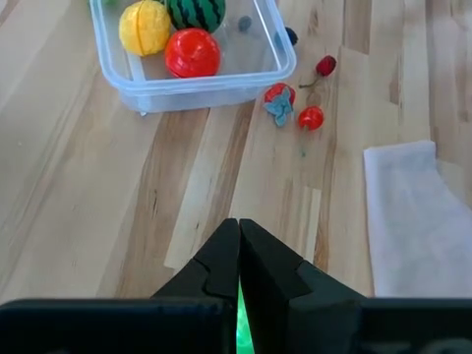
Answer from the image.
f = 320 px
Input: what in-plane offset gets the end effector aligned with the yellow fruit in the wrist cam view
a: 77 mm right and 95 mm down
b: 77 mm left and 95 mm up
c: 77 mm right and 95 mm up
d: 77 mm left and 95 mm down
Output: b
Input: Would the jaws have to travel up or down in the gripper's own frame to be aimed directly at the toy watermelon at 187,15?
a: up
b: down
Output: a
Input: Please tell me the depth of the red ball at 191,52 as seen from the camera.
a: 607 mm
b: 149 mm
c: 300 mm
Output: c
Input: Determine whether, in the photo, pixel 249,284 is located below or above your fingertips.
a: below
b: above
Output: a
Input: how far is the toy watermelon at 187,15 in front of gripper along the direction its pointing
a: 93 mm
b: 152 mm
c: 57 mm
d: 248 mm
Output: d
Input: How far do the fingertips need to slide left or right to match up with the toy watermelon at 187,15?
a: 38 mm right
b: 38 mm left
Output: b
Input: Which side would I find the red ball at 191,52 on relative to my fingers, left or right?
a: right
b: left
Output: b
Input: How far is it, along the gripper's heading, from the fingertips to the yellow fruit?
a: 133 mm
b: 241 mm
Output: b
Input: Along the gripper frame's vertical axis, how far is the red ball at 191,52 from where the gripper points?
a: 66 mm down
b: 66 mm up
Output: b
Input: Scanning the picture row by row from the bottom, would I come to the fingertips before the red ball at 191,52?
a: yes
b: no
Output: a
